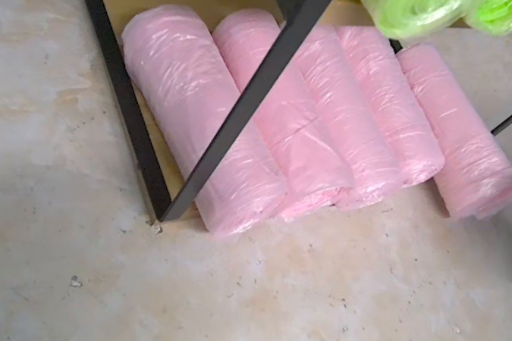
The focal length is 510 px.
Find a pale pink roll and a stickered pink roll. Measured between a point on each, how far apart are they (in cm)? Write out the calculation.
Pale pink roll: pixel (480, 183), depth ≈ 38.5 cm
Stickered pink roll: pixel (288, 120), depth ≈ 31.3 cm
Offset in the image plane ≈ 15.1 cm
Depth offset = 38.5 - 31.3 = 7.2 cm
Total distance = √(offset in the image plane² + depth offset²) = √(15.1² + 7.2²) = 16.7 cm
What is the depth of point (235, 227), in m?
0.30
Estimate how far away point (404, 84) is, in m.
0.39
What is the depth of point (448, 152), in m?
0.39
